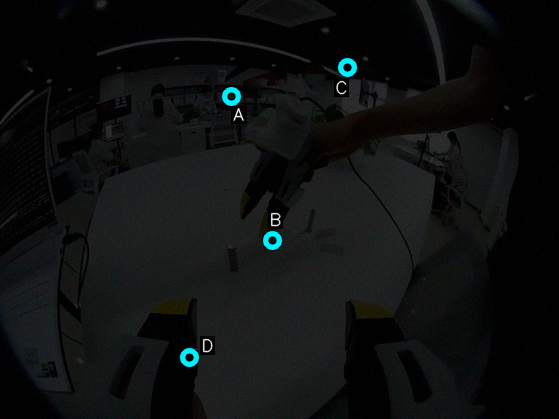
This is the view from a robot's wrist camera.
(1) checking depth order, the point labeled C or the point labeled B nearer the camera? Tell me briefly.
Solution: Closer: the point labeled B
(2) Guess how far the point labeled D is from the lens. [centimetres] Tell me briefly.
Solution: The depth is 6.3 cm.
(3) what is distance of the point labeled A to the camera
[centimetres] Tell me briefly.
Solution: It's 482.2 cm away.
